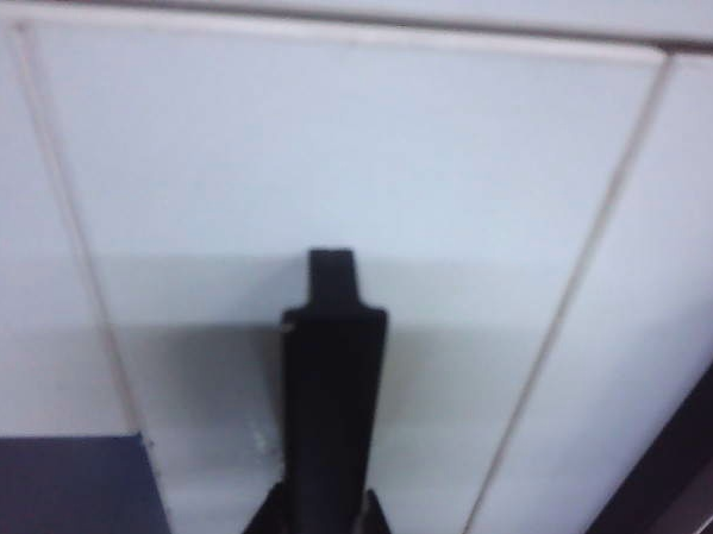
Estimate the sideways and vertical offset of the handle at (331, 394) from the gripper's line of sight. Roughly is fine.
right 4mm, up 26mm
